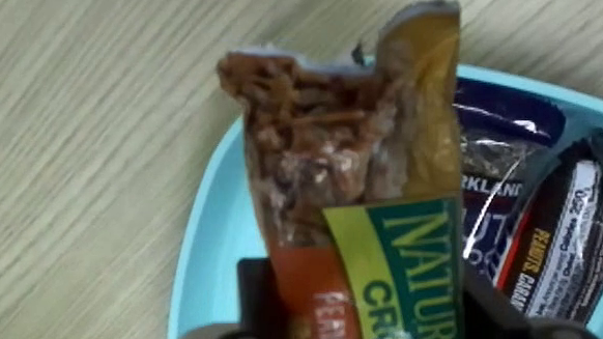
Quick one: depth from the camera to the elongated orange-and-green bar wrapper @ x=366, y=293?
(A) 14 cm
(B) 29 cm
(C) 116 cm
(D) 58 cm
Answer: A
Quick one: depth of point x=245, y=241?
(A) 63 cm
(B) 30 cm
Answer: B
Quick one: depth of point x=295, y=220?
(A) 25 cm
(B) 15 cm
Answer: B
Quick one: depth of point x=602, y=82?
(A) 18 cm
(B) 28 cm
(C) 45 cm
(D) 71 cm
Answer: B
